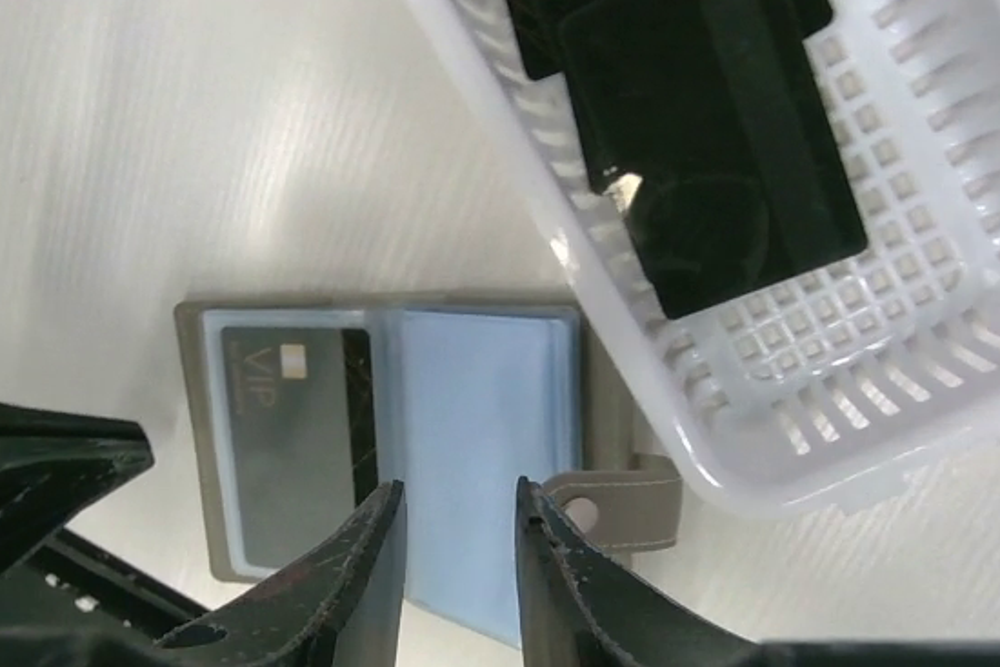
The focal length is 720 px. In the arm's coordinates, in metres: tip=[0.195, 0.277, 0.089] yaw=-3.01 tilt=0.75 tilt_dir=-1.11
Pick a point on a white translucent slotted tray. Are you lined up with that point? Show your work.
White translucent slotted tray: pixel (799, 395)
Going straight down, the gripper lands at: (514, 445)
Offset right in the image ~ 0.075 m
Offset up in the image ~ 0.014 m
Image right, in the arm's axes = (cos(yaw), sin(yaw)) = (cos(-3.01), sin(-3.01)) = (-0.991, -0.131)
Image up, in the arm's axes = (-sin(yaw), cos(yaw)) = (0.131, -0.991)
Move = offset right * image right + offset up * image up = 0.075 * (-0.991, -0.131) + 0.014 * (0.131, -0.991) = (-0.072, -0.024) m
Goal = tip + move = (0.195, 0.277) + (-0.072, -0.024) = (0.123, 0.253) m
Distance to move = sqrt((-0.072)**2 + (-0.024)**2) = 0.076 m
Lined up (within 0.02 m)? 0.076 >= 0.02, so no
